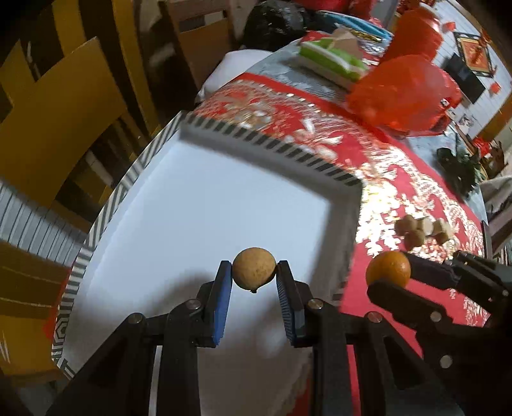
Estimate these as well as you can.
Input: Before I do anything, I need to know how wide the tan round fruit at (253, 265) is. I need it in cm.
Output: Looks like 2.7cm.
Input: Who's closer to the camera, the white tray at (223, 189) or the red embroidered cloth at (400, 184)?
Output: The white tray, I think.
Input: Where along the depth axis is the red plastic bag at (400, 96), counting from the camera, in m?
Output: It's roughly 0.213m from the lens.
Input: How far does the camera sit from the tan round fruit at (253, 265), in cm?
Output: Maybe 10.8cm.
